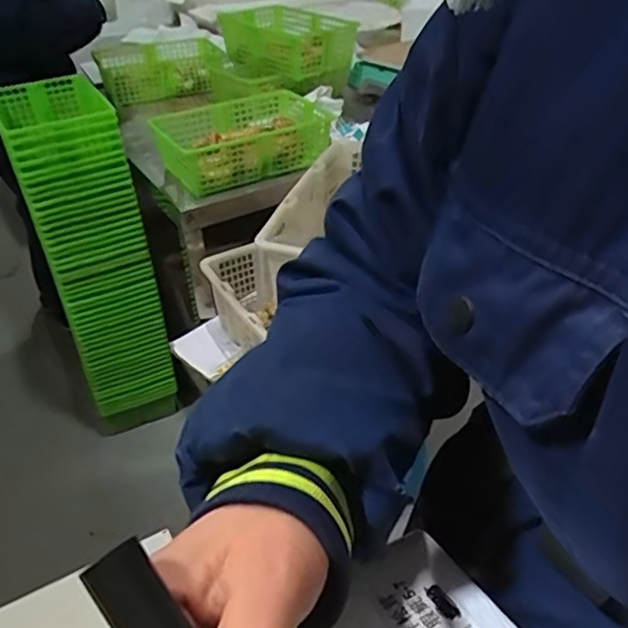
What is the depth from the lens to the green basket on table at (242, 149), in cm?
128.2
